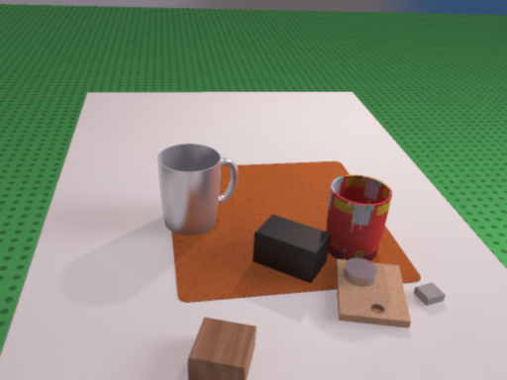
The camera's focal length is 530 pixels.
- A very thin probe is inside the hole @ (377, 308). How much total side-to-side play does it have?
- 1.4 centimeters
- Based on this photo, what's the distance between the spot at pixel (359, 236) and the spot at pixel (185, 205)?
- 19.8 centimeters
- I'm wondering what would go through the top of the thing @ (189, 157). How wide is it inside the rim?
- 7.0 centimeters
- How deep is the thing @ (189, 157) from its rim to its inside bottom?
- 8.3 centimeters
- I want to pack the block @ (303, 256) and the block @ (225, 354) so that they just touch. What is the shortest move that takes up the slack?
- 10.7 centimeters
